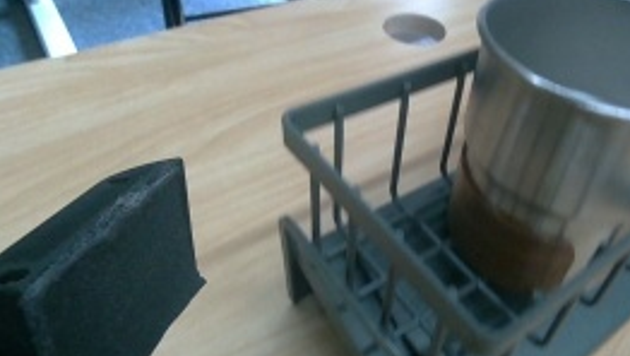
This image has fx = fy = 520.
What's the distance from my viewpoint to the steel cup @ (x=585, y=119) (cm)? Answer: Approx. 11.9 cm.
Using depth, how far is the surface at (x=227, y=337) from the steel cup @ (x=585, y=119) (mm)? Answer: Approx. 164 mm.
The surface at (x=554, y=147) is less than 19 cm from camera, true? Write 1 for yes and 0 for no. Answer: 1
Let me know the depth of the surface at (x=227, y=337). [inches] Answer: Approx. 8.7 in.
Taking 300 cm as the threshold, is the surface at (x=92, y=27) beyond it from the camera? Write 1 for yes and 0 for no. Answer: 0
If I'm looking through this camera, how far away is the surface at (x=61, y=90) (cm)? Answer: Approx. 34.4 cm.
